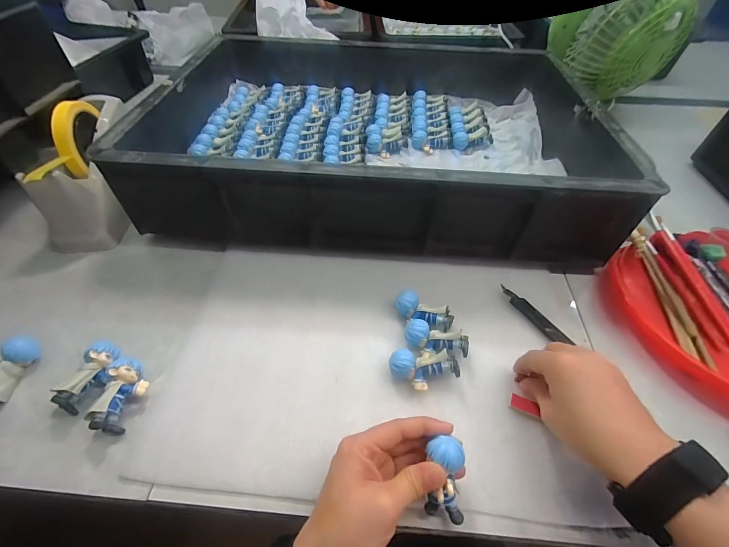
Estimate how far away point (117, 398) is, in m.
0.292
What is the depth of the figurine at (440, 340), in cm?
34.4
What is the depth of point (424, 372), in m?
0.312
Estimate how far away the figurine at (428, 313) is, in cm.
36.5
